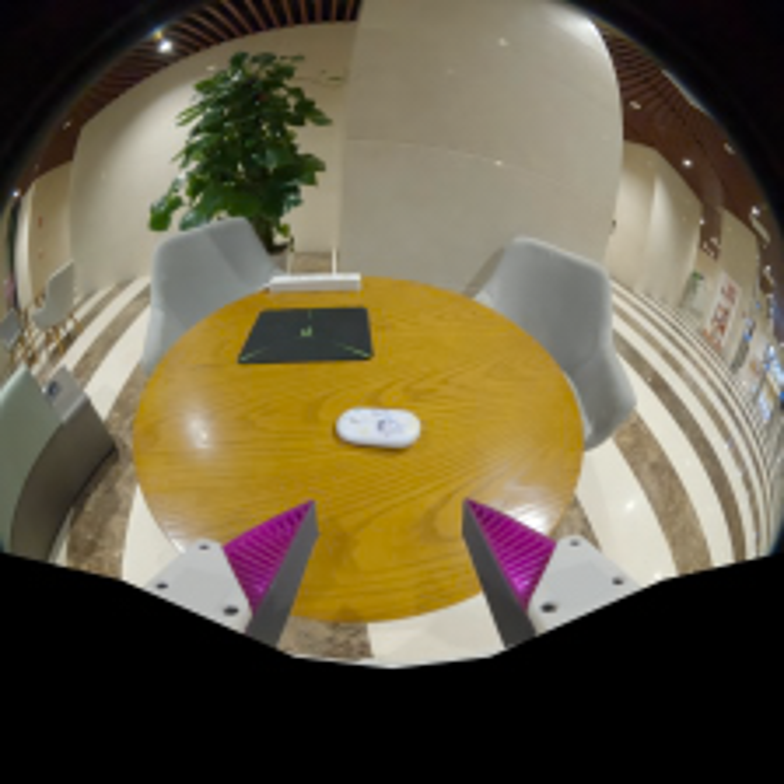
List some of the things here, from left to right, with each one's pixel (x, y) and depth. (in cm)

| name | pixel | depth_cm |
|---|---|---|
| grey chair | [197, 271] | 102.5 |
| black mouse pad | [281, 334] | 57.8 |
| white rectangular box | [292, 281] | 71.9 |
| white oval device | [362, 425] | 39.0 |
| grey chair | [558, 295] | 109.8 |

